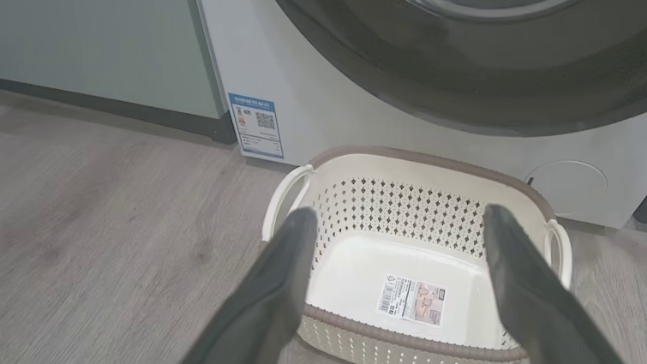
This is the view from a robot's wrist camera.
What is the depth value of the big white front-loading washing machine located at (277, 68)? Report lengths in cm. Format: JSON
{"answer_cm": 58.6}
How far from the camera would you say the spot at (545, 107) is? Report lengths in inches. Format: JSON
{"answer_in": 16.5}
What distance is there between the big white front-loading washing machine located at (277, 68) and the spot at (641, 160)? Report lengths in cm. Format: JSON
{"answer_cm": 49.6}
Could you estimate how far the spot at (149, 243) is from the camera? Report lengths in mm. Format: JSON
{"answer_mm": 668}
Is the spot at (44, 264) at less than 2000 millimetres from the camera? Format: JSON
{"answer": true}
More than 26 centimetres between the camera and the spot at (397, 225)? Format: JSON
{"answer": true}
